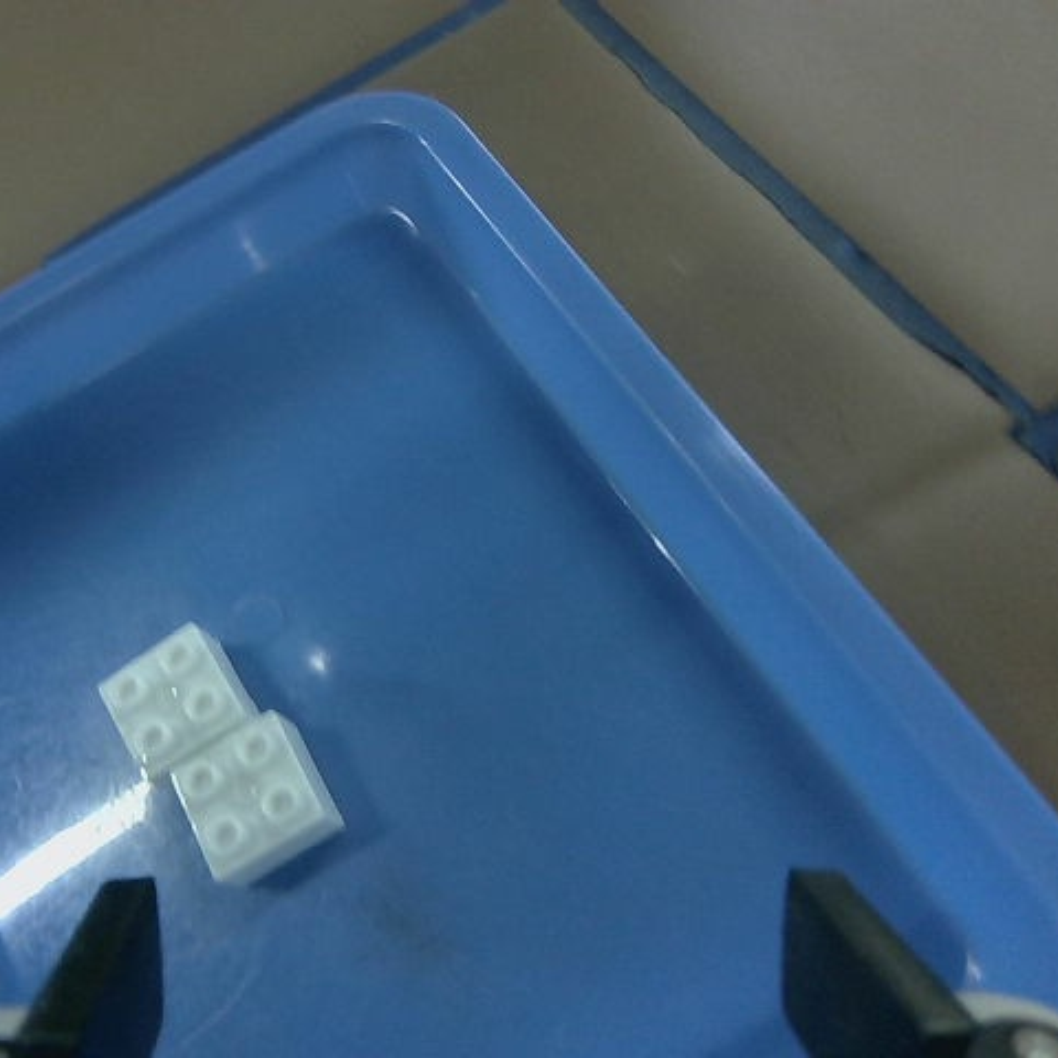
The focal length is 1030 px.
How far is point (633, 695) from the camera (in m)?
0.264
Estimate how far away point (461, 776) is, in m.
0.266
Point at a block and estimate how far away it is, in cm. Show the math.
Location: (256, 799)
Edge pixels: (222, 739), (284, 861)
Apparent size = sqrt((284 - 222)^2 + (861 - 739)^2) = 137 px
Real size ≈ 3.4 cm
Depth = focal length * real size / apparent size = 1030 * 3.4 / 137 = 25.6 cm
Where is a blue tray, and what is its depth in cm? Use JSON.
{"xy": [329, 413], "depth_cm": 32.0}
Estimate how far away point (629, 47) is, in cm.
35.3
